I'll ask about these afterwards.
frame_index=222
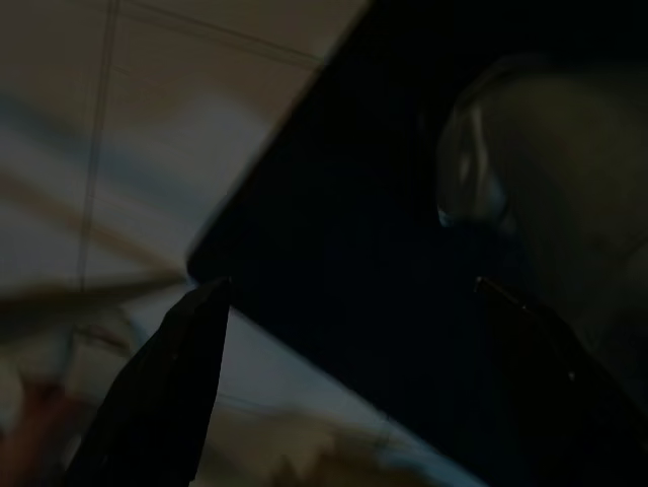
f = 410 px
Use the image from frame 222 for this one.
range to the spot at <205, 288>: 0.102 metres
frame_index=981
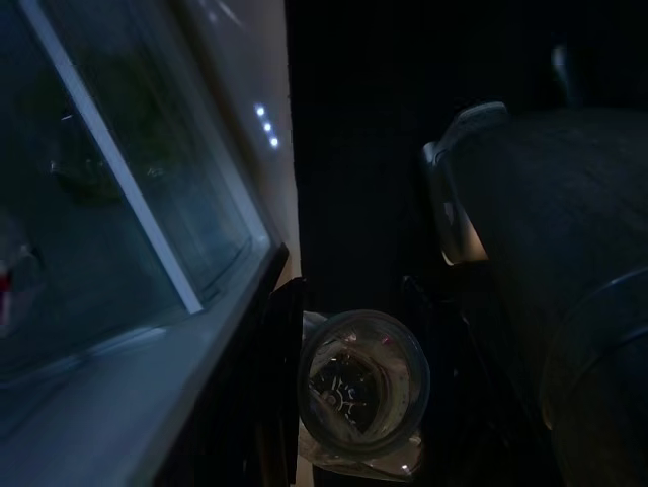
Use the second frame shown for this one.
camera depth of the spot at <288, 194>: 0.646 metres
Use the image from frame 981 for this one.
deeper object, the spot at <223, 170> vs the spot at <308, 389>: the spot at <223, 170>
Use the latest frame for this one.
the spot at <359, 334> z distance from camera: 0.092 metres
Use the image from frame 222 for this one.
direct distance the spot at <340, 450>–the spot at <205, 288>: 0.796 metres
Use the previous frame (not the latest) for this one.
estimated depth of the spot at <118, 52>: 0.609 metres
